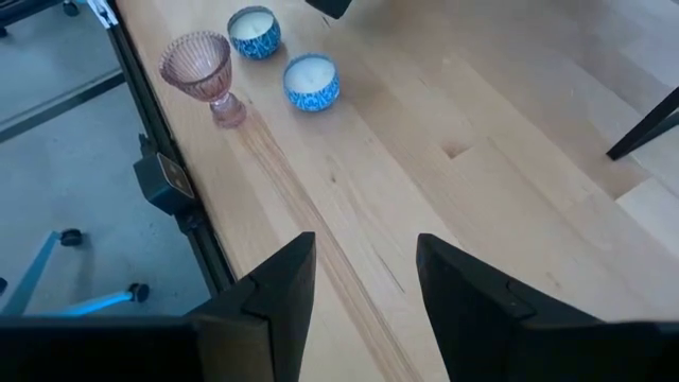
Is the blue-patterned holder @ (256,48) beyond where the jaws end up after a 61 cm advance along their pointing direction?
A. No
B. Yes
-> A. No
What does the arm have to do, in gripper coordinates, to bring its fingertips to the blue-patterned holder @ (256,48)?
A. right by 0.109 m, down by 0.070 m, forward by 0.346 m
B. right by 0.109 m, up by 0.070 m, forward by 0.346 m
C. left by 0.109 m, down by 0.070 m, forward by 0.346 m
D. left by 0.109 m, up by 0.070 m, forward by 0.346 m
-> D. left by 0.109 m, up by 0.070 m, forward by 0.346 m
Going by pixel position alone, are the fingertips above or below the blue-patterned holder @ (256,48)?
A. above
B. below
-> B. below
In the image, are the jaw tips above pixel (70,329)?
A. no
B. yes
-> B. yes
